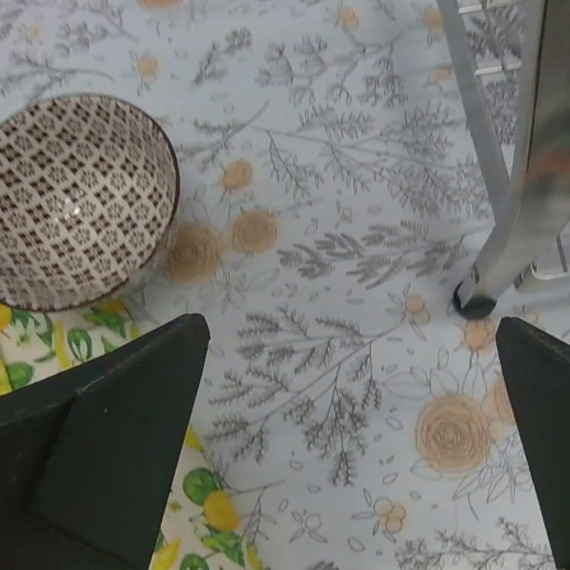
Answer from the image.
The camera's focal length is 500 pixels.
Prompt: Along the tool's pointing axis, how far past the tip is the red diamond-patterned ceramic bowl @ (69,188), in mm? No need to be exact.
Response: 142 millimeters

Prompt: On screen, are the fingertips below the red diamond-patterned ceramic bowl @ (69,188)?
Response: Yes

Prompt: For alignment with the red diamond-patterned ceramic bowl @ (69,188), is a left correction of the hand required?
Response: Yes

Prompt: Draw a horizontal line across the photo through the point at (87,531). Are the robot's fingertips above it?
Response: Yes

